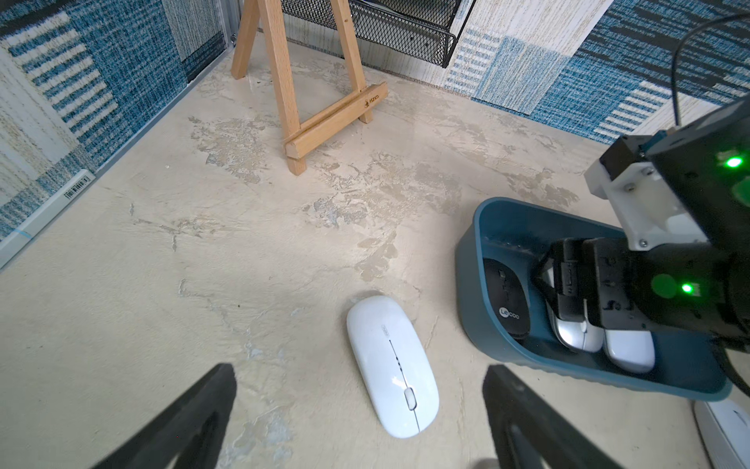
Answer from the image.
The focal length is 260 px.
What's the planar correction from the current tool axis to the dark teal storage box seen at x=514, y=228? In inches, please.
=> It's 7.3 in to the right and 2.2 in down in the gripper's frame.
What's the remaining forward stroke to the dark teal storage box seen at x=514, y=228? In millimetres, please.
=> 222 mm in the pointing direction.
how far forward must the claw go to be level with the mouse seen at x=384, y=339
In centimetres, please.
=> 9.9 cm in the pointing direction.
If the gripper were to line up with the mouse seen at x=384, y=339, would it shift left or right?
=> Pretty sure it's right.
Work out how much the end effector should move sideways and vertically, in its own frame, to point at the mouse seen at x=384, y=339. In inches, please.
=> The alignment correction needed for the mouse seen at x=384, y=339 in the tool frame is 0.7 in to the right and 3.7 in down.
